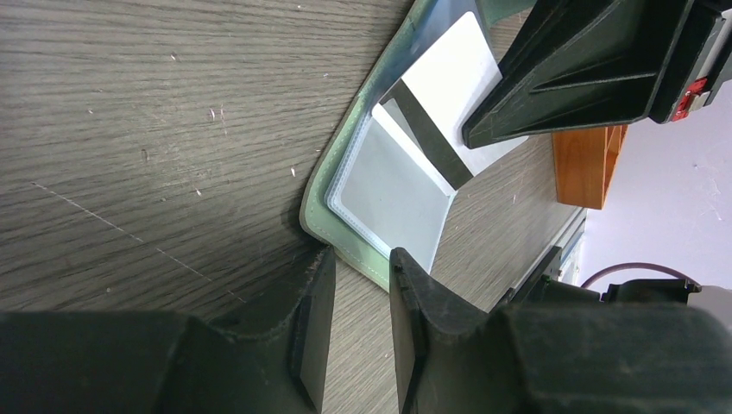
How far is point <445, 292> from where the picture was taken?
Looks like 94 mm.
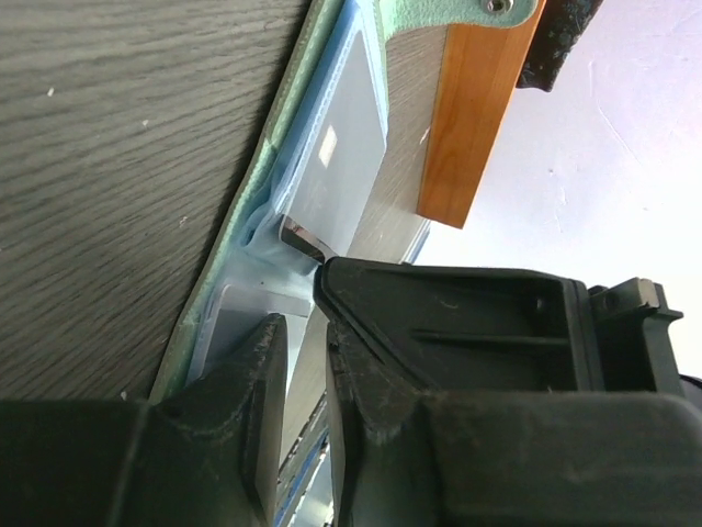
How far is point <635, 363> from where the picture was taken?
Looks like 149 mm.
